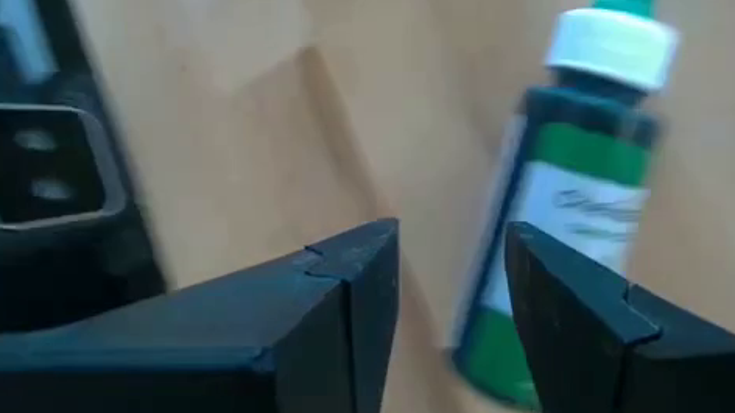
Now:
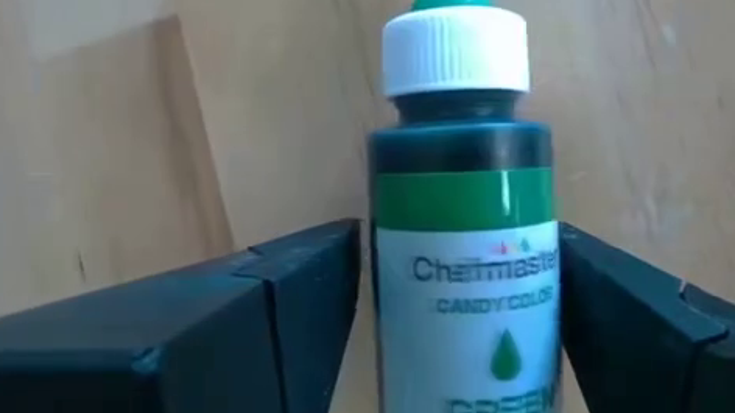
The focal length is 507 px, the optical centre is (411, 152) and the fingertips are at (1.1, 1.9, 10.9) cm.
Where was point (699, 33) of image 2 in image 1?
out of view
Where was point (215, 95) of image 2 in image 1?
[354, 98]
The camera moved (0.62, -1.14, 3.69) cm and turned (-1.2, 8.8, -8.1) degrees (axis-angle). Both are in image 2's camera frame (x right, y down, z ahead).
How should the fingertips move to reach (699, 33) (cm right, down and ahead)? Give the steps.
In image 1: out of view, so can't triangulate
Depth ≈ 10.1 cm
Right of the camera = (x − centre x) × depth ÷ focal length = (699 − 411) × 10.1 ÷ 507 = 5.7 cm
Down from the camera = (y − centre y) × depth ÷ focal length = (33 − 152) × 10.1 ÷ 507 = -2.4 cm
Offset = (right, down, depth) − fingertips = (5.7, -2.4, 10.1) − (1.1, 1.9, 10.9) = (4.6, -4.3, -0.8) cm
Between the fingers? no
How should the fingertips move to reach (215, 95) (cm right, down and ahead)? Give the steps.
In image 1: (354, 98)
Lens distortion: small
With the camera's turn undone = (354, 98) rotated by (1.2, -8.8, 8.1) degrees = (282, 72)
Disparity in x = 282 − 215 = 67 px
Pixels from centre = 282 − 411 = -129 px
Depth = (focal length × move right − pixels from centre × move ahead) ÷ disparity = (507 × 0.62 − (-129) × 3.69) ÷ 67 = (314.34 − (-476.01)) ÷ 67 = 790.35 ÷ 67 = 11.8 cm
Right of the camera = (x − centre x) × depth ÷ focal length = (215 − 411) × 11.8 ÷ 507 = -4.6 cm
Down from the camera = (y − centre y) × depth ÷ focal length = (95 − 152) × 11.8 ÷ 507 = -1.3 cm
Offset = (right, down, depth) − fingertips = (-4.6, -1.3, 11.8) − (1.1, 1.9, 10.9) = (-5.7, -3.2, 0.9) cm
Between the fingers? no
